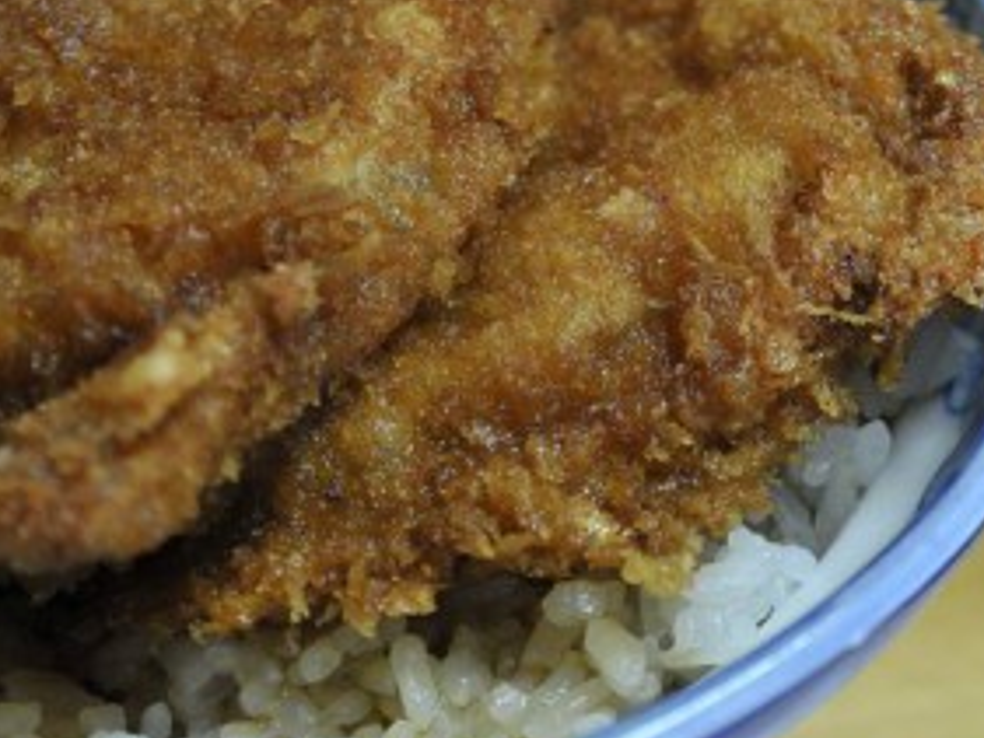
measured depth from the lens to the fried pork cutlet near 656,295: 26.2 centimeters
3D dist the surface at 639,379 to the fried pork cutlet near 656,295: 0.8 centimeters
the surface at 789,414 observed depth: 26.6 centimeters
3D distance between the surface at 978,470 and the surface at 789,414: 2.1 centimeters
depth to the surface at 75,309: 24.7 centimeters
